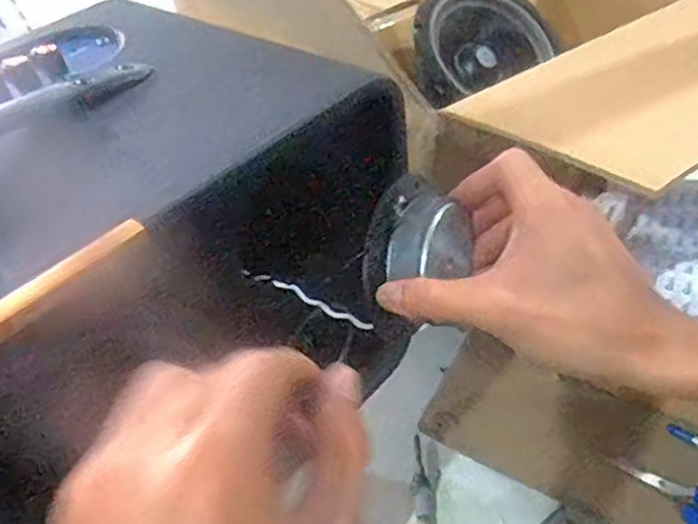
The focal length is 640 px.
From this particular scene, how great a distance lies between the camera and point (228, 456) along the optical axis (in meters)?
0.16

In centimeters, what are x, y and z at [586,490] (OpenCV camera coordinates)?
(25.3, 24.6, 69.1)

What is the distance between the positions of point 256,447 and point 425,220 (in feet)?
0.65

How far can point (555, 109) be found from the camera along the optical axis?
0.81 metres

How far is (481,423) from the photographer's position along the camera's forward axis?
0.74 metres

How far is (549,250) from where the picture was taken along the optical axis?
29.6 centimetres

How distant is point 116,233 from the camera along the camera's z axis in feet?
0.87

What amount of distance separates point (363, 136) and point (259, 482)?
24.3 cm

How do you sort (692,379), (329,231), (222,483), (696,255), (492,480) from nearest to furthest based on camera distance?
(222,483) < (692,379) < (329,231) < (696,255) < (492,480)

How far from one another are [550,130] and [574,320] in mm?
588

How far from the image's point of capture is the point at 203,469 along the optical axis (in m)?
0.15

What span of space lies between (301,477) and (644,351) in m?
0.18

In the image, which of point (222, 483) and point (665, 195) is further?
point (665, 195)

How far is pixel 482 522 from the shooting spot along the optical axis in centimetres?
74.6

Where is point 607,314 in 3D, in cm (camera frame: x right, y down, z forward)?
(11.5, 2.4, 29.0)

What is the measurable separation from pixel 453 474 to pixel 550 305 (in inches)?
21.95

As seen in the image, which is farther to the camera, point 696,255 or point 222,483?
point 696,255

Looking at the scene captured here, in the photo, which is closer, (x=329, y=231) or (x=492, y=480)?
(x=329, y=231)

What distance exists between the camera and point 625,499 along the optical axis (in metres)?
0.68

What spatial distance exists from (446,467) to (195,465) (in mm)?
700

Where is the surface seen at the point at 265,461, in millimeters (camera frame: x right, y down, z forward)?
(-22, 52, 165)

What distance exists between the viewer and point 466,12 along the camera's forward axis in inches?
30.72

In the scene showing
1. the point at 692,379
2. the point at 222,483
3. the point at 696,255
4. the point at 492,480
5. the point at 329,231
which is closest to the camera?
the point at 222,483
